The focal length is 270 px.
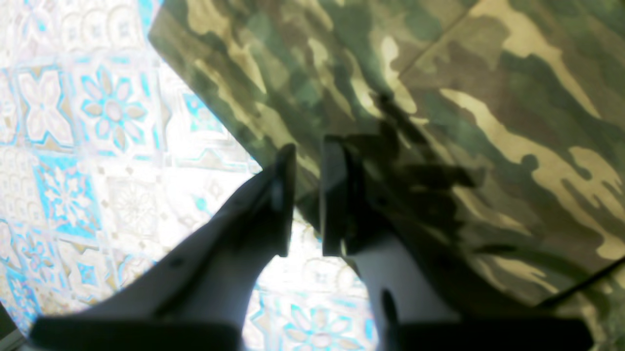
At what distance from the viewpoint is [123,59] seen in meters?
0.20

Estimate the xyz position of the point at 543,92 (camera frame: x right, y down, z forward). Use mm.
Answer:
(108, -41, 126)

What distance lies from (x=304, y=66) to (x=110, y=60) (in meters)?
0.16

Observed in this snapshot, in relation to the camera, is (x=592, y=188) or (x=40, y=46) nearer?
(x=592, y=188)

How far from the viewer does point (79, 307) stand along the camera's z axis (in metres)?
0.31

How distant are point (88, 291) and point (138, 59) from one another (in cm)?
27.3

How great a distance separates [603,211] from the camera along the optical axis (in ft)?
0.43

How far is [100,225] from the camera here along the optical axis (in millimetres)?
262

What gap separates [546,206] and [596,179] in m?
0.02

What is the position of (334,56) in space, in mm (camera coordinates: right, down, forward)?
(9, -69, 150)

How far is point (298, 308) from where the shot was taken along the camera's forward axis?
0.714 feet

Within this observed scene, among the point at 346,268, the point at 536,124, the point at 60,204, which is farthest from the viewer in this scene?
the point at 60,204

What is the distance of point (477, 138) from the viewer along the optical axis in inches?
5.54

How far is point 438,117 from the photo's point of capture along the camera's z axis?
0.14 meters

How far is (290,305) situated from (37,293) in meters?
0.38

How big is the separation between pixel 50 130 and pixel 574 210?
0.41 metres

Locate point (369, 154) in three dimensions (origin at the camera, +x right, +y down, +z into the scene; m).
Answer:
(0.031, -0.014, 0.161)

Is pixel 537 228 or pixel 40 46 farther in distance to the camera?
pixel 40 46

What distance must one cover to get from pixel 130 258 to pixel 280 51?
0.812ft

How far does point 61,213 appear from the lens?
0.28 meters

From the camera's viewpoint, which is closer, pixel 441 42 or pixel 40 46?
pixel 441 42

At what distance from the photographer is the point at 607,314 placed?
143 millimetres

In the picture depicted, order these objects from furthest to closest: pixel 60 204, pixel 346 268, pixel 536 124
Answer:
pixel 60 204 > pixel 346 268 > pixel 536 124
